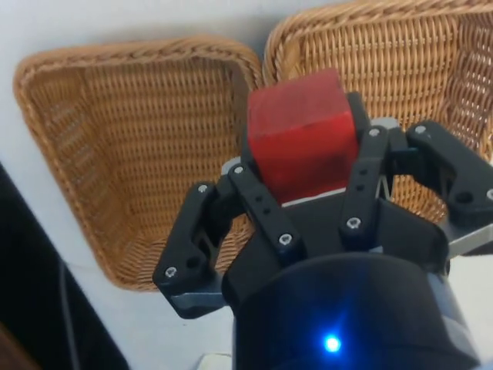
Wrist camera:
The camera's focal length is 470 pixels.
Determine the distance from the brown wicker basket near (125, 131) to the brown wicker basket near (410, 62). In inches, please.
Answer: 10.6
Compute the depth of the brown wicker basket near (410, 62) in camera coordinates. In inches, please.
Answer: 15.9
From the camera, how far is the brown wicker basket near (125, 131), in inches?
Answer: 18.0
